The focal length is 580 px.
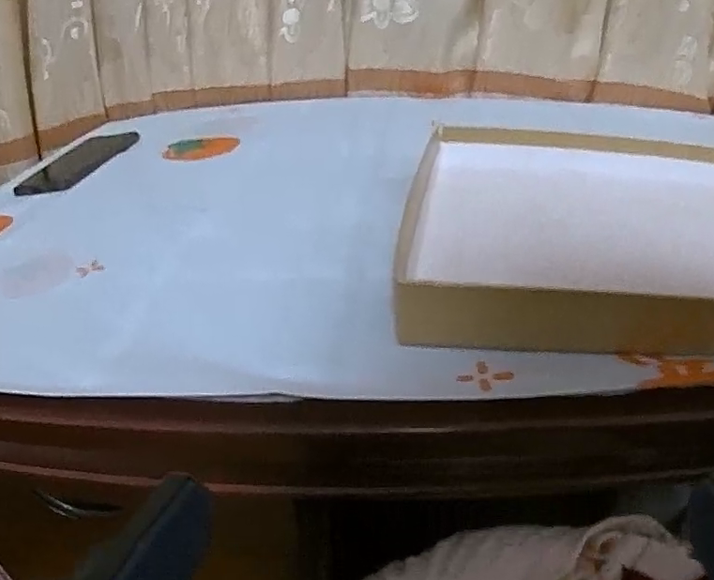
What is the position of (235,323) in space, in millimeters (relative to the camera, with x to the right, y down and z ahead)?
(-55, 15, 255)

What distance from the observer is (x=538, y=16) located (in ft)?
2.06

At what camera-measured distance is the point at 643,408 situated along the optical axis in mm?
195

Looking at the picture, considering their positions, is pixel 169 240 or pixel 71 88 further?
pixel 71 88

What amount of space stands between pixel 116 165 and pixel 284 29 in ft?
0.93

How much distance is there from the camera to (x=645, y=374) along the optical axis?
0.656 feet

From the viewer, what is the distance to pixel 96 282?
11.98 inches

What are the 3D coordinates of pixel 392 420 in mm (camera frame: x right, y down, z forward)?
(12, 48, 204)

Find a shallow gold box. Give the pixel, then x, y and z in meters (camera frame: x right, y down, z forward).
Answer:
(652,322), at (0.116, 0.012, 0.205)

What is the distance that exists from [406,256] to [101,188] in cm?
32.5

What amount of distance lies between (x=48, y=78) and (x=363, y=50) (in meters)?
0.43

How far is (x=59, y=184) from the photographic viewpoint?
0.48 meters

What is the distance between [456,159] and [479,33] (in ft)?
1.03

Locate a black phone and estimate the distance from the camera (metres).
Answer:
(80, 164), 0.521 metres

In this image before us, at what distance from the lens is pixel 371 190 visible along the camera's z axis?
39.7 centimetres

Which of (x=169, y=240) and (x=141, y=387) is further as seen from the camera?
(x=169, y=240)

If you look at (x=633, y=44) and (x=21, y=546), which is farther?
(x=633, y=44)

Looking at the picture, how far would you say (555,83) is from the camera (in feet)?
2.21

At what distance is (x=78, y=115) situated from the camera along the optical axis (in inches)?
27.92
